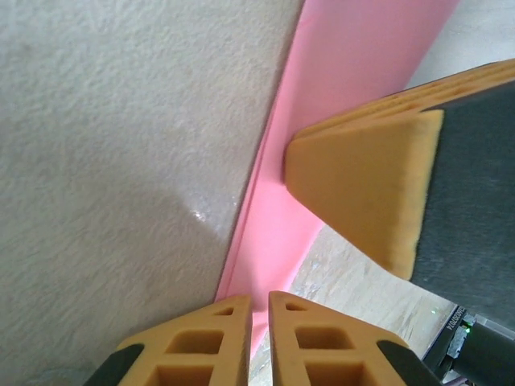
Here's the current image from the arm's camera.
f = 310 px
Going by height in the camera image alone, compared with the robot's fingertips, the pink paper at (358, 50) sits higher.
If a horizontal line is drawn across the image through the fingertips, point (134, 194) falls above it.
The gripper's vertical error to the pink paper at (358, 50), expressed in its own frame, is 0.069 m up.
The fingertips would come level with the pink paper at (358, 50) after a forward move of 0.038 m.
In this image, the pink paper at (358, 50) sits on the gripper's right.
